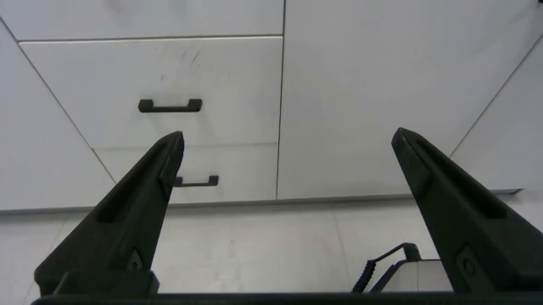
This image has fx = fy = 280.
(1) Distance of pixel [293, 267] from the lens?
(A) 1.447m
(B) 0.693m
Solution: B
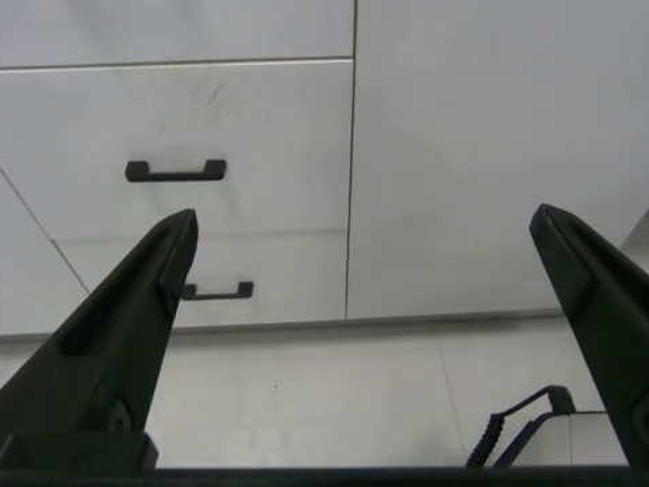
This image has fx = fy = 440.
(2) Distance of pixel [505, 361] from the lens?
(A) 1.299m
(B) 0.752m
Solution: B
